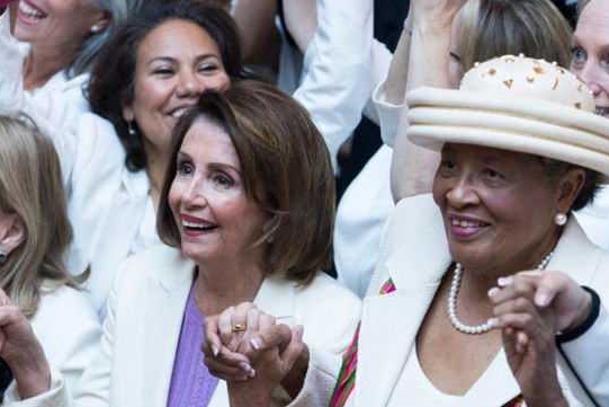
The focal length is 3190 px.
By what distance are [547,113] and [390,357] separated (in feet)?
1.75

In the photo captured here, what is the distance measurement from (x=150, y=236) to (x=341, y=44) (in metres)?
0.62

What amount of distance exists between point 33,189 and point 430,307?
1327 mm

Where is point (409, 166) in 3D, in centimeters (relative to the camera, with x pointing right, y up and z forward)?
(21, 7, 630)

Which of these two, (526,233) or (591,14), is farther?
(591,14)

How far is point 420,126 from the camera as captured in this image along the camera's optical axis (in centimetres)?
534

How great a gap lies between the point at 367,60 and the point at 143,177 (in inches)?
24.8

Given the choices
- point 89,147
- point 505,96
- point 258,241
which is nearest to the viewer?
point 505,96

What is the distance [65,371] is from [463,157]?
49.4 inches

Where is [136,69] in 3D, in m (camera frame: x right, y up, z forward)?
(-0.40, 0.32, 7.66)

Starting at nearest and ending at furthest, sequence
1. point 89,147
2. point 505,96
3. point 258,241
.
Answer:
1. point 505,96
2. point 258,241
3. point 89,147

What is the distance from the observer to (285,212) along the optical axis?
6197 millimetres

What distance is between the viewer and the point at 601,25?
6496mm

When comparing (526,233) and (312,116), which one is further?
(312,116)

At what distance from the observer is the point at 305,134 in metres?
6.27

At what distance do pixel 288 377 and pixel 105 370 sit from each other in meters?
0.61

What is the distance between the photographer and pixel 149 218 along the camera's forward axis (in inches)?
290

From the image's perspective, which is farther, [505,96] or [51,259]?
[51,259]

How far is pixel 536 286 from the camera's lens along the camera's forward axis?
15.3 feet

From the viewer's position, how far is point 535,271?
4934 millimetres

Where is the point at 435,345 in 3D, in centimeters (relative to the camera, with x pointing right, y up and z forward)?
(22, -24, 544)

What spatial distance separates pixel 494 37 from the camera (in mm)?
6785

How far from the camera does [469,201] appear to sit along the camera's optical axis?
5294 millimetres
